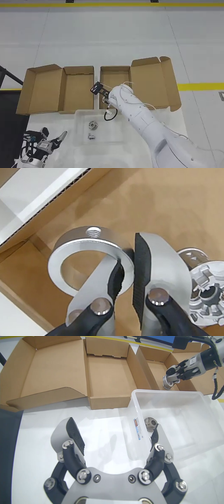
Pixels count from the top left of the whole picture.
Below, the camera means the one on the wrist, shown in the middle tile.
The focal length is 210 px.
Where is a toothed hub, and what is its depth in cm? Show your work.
Position in the image: (216, 291)
Edges: (210, 260), (222, 325)
Size in pixels = √((222 - 210)² + (325 - 260)²) = 66 px
Physical size ≈ 5.8 cm
Depth = focal length · physical size / size in pixels = 210 · 5.8 / 66 = 18.5 cm
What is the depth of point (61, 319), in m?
0.163
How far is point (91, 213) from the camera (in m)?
0.193
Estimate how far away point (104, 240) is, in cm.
11.2
